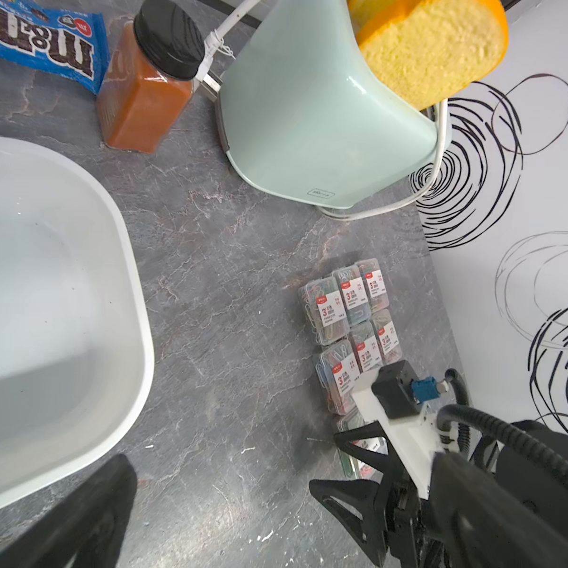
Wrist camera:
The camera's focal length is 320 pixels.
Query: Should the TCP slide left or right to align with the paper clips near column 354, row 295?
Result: right
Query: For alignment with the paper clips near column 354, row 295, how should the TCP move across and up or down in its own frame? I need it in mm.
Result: right: 92 millimeters; down: 105 millimeters
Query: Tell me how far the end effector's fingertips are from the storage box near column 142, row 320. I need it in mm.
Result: around 132 millimeters
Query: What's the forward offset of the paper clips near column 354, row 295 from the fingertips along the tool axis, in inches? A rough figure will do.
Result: around 12 inches
